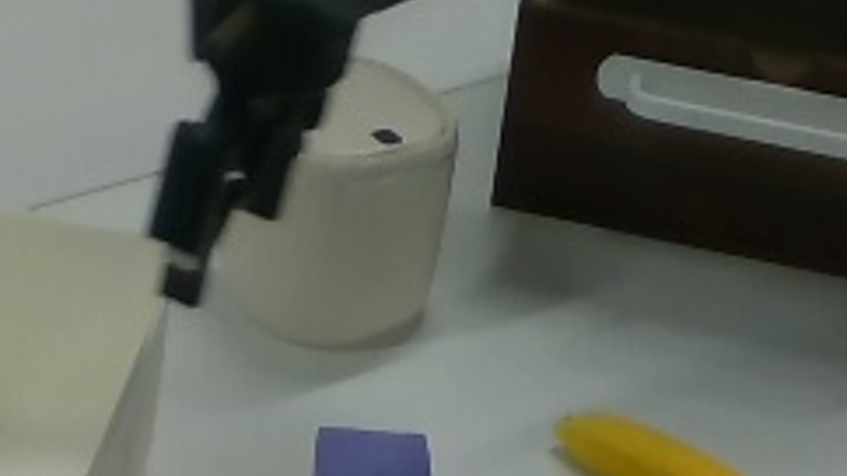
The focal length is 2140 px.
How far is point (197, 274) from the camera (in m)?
0.988
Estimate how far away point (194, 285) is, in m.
0.990
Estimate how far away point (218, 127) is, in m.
0.939
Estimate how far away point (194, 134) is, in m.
0.929
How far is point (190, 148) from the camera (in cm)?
93.1
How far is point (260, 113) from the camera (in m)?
0.961
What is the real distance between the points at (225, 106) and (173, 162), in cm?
3.7
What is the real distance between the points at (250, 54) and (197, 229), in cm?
8.1
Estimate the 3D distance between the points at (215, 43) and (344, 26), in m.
0.058
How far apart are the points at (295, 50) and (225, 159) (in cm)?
5.6
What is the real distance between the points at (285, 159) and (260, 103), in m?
0.101
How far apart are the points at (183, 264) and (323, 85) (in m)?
0.106
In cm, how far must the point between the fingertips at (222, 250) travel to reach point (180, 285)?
5.5
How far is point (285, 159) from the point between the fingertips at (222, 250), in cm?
5.6
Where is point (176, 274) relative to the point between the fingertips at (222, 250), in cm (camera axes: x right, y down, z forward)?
-1.8, 1.3, -5.5
